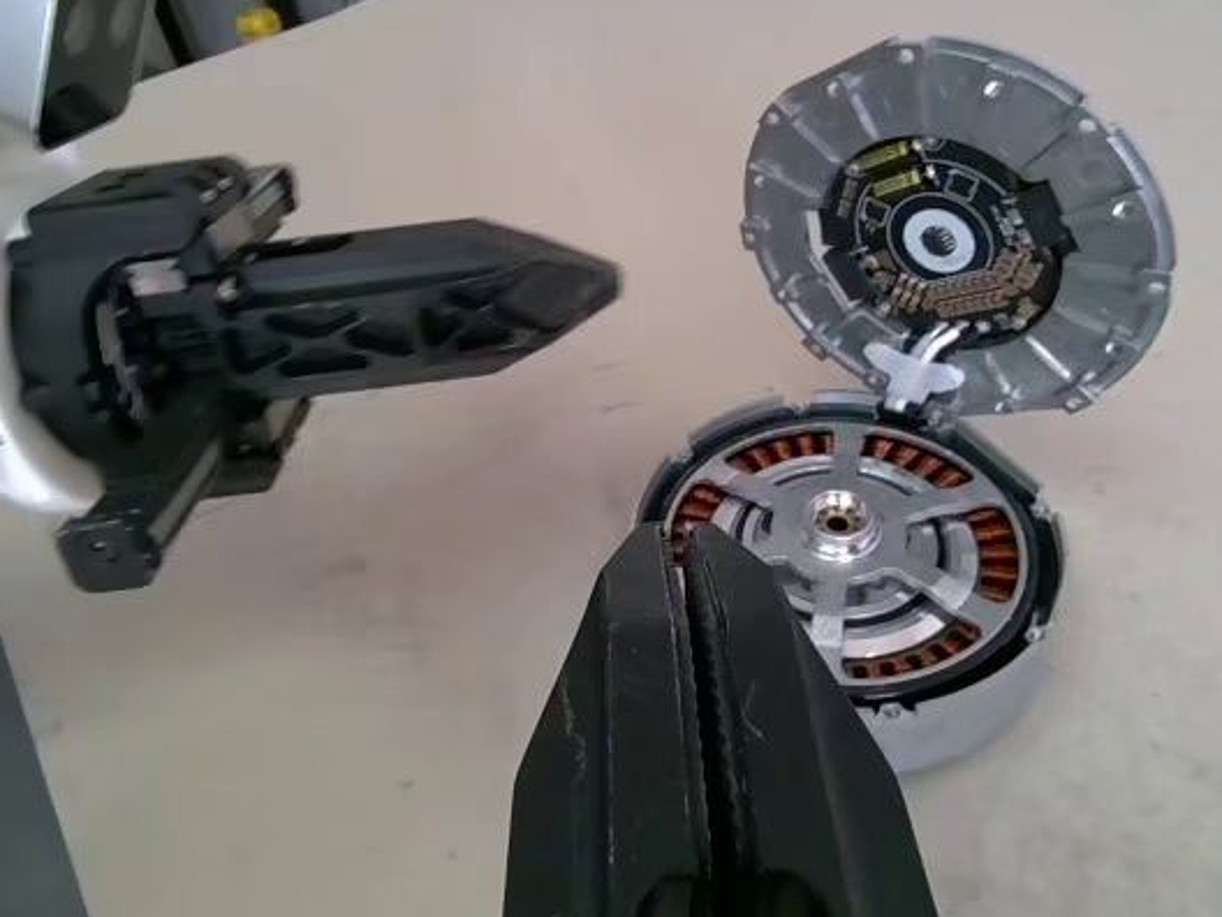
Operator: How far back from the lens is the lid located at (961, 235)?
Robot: 19 cm.
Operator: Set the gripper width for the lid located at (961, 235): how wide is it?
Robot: 9 cm.
